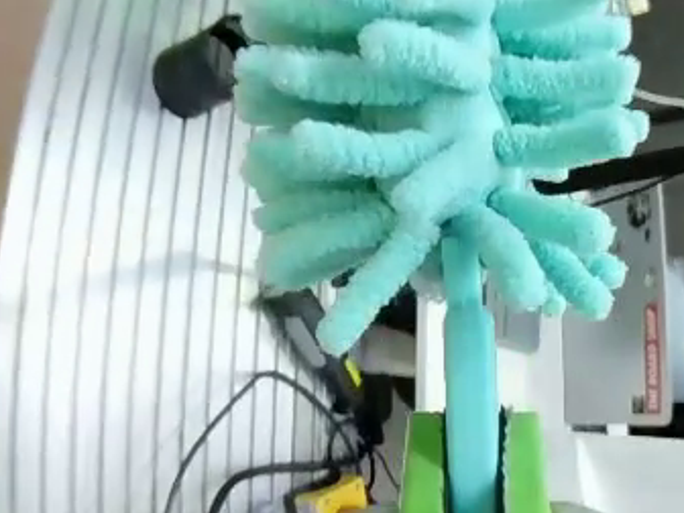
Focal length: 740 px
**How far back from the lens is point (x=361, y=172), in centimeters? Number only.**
11.9

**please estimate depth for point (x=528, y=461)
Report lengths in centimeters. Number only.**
12.2

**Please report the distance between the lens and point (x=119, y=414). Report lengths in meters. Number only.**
0.671

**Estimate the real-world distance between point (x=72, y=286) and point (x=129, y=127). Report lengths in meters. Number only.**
0.171

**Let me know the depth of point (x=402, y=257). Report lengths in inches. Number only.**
4.8

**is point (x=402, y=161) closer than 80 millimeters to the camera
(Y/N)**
N

